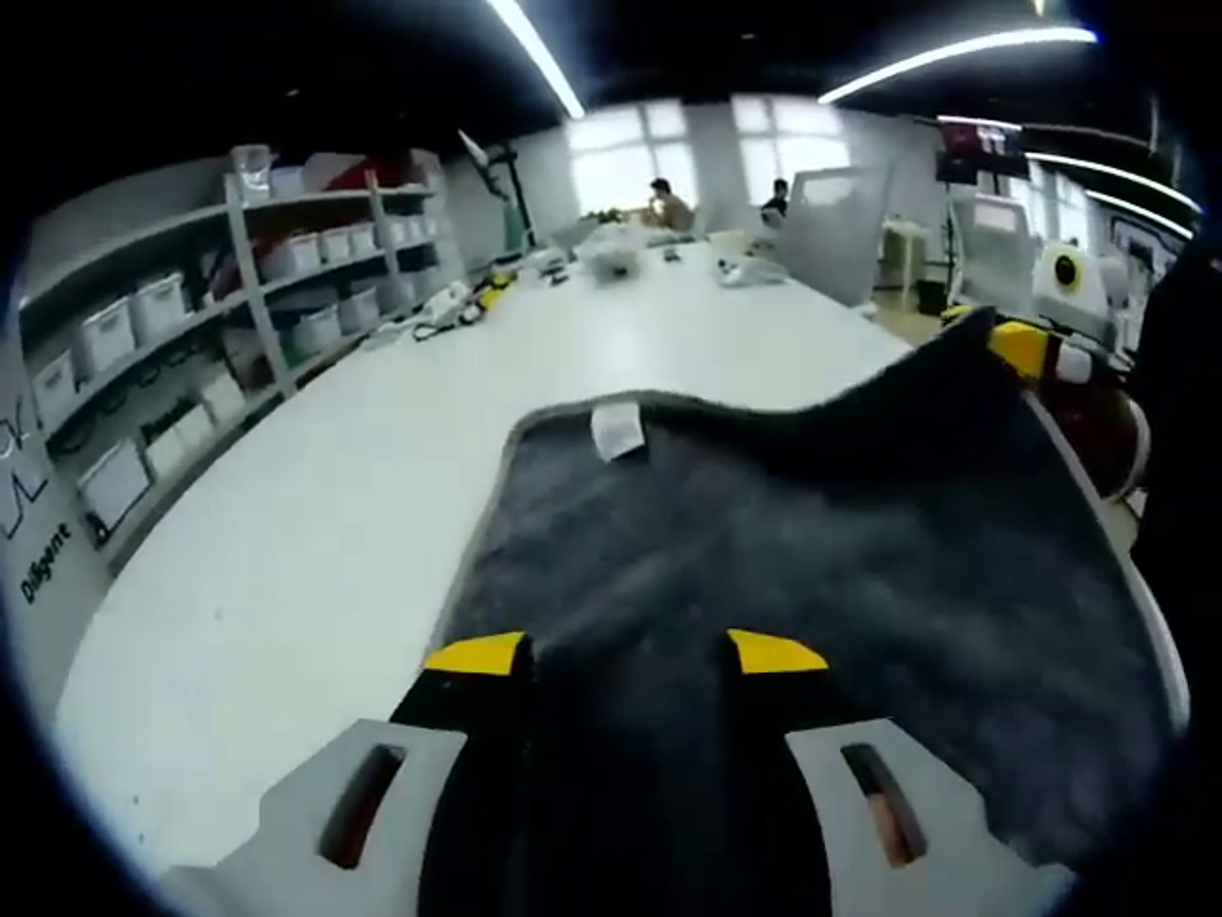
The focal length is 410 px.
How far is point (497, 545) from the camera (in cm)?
19.9
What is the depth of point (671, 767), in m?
0.096
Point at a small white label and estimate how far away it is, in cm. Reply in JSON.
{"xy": [613, 421], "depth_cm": 26.8}
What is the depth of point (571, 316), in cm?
63.7
